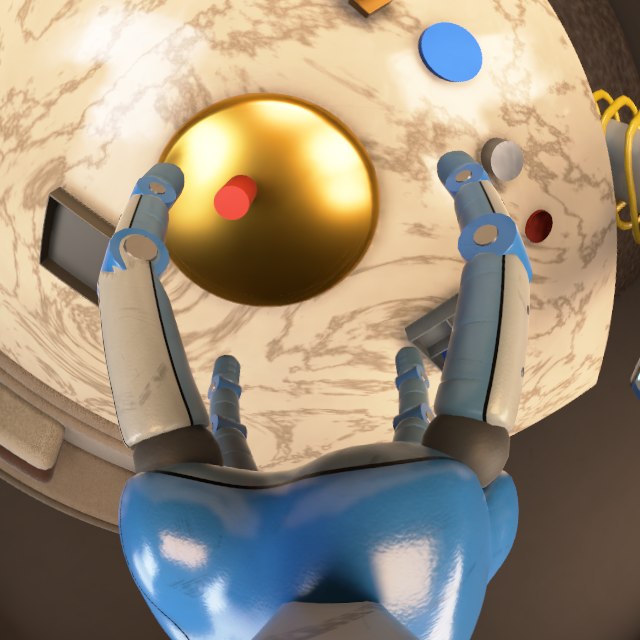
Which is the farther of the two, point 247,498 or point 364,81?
point 364,81

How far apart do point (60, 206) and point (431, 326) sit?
56.6 cm

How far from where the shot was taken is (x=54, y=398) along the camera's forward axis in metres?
0.998

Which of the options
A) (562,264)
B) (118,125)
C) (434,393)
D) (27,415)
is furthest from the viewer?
(27,415)

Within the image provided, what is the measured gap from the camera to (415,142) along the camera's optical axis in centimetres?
23.1

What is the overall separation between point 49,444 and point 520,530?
312.0 cm

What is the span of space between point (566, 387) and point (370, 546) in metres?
1.094

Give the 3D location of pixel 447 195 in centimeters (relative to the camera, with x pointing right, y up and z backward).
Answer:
(14.7, 14.4, -27.1)

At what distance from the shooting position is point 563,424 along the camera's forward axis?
138.9 cm

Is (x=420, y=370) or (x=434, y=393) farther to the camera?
(x=434, y=393)

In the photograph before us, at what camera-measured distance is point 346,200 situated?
0.254 meters

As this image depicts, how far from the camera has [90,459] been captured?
1.420 meters

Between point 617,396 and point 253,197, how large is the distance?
99.50 inches

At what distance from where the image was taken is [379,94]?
0.198 m

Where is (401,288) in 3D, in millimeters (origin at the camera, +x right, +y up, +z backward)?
(112, 43, -366)

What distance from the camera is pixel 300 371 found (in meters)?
0.489

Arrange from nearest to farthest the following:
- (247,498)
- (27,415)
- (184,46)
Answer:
(247,498), (184,46), (27,415)

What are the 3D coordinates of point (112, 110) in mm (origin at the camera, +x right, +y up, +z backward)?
(-226, 229, -174)

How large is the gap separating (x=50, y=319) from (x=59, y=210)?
0.287m

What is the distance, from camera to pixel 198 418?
0.154 ft

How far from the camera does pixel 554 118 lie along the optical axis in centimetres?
18.0

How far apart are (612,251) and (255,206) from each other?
63.5 centimetres

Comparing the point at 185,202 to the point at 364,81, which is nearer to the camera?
the point at 364,81
